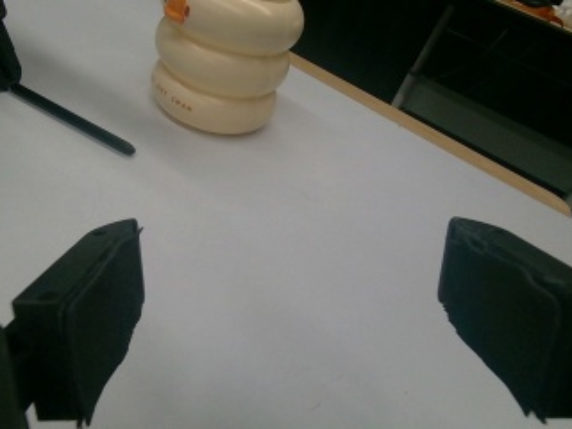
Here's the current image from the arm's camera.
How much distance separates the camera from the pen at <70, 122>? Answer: Approx. 0.252m
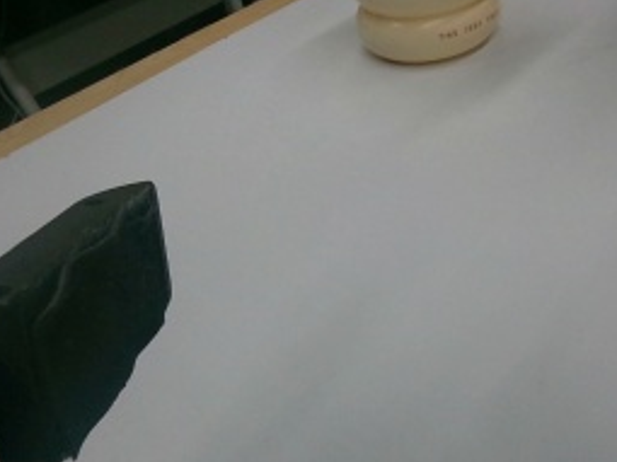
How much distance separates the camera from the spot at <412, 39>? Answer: Approx. 0.344m
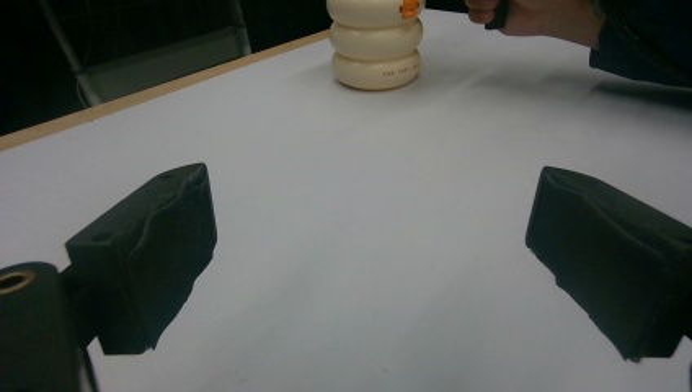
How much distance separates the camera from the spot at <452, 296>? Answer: Approx. 0.184m
